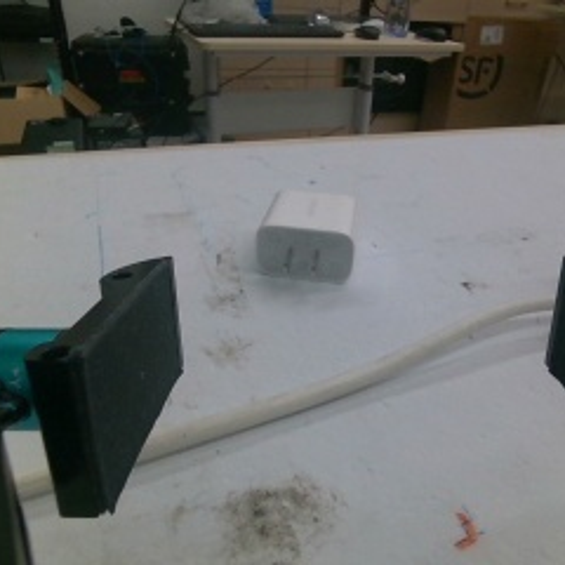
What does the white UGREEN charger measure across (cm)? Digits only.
4.4
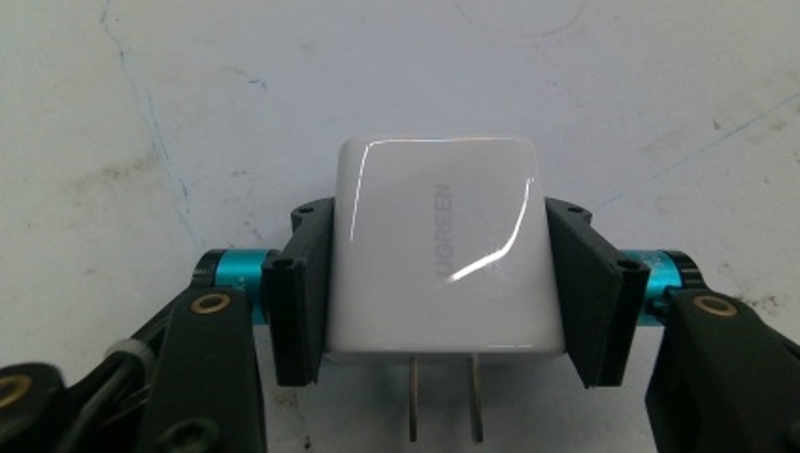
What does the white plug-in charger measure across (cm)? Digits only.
4.1
